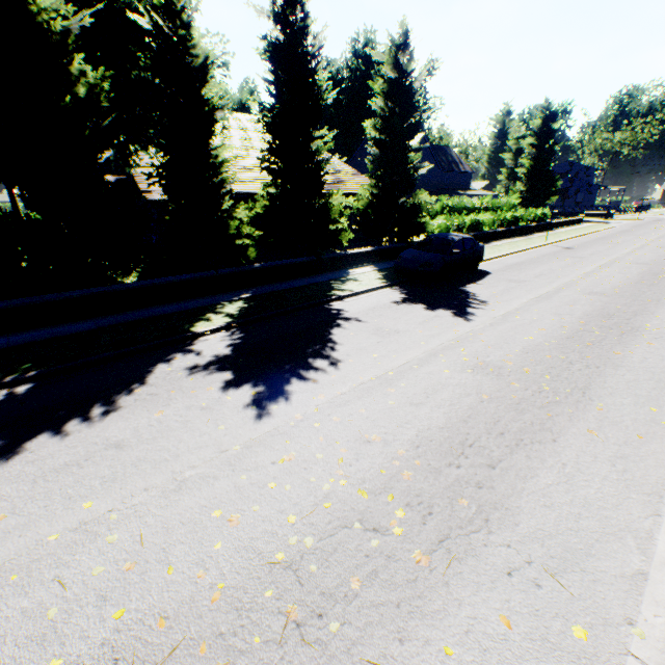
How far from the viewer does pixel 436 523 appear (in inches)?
137

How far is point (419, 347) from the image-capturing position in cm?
755

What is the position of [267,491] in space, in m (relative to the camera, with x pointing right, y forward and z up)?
(-0.76, 3.88, -1.86)

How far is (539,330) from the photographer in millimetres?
8383

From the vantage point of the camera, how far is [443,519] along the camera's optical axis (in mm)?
3531

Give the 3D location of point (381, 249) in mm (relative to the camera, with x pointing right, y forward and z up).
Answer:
(2542, 17125, 4254)

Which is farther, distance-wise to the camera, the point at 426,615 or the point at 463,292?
the point at 463,292

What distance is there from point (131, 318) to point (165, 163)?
17.0ft

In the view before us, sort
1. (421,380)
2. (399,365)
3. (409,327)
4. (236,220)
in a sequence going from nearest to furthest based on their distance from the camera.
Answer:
(421,380) → (399,365) → (409,327) → (236,220)

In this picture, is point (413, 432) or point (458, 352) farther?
point (458, 352)

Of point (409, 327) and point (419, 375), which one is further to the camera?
point (409, 327)

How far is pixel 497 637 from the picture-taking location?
2582 mm

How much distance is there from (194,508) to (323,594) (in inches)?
66.6

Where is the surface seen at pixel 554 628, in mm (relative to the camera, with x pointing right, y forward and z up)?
(1758, 2635, -2342)

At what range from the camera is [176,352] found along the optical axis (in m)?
7.50

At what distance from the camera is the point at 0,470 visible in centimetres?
425

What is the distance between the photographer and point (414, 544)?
3270 millimetres

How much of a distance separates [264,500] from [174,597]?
1.15m

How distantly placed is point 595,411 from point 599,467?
1.40 m

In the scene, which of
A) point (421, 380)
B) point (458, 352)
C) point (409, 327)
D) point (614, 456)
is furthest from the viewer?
point (409, 327)

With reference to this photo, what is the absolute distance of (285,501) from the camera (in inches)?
148

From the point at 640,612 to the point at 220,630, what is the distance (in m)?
3.42

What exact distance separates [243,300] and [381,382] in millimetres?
6392
